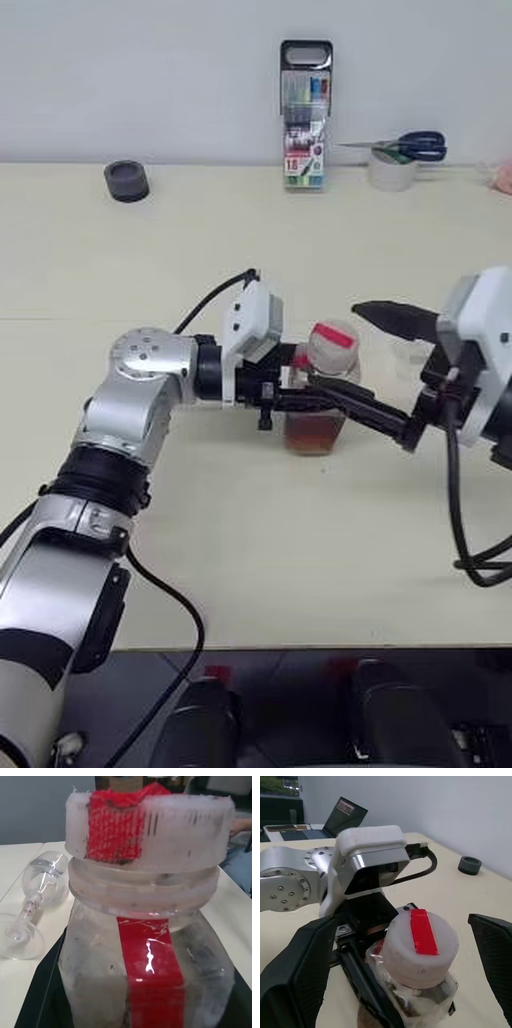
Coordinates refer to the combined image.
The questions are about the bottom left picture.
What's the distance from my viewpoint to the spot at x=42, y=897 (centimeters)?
29.7 cm, roughly.

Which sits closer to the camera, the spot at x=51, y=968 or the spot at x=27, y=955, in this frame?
It looks like the spot at x=51, y=968 is nearer.

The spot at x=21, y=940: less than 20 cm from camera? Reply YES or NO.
NO

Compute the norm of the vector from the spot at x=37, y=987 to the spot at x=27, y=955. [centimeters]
It's about 20.2 cm.

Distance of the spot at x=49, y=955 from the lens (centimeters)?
6.9 cm, roughly.

